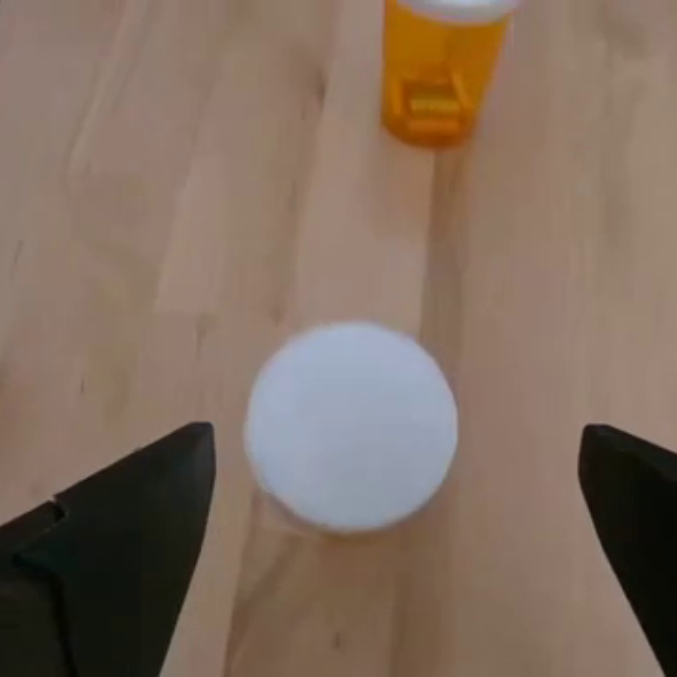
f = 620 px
quick depth q: does the white cap near <348, 433> need to go farther from the cam or closer to the cam to get to the bottle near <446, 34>?
=> farther
Is the white cap near <348, 433> over to the left of my hand? Reply YES or NO.
=> YES
Should the gripper translate right or left in the image frame to decrease separation from the bottle?
=> right
Looking at the picture, is the bottle down or up from the white cap near <348, 433>? Just say which.
=> up
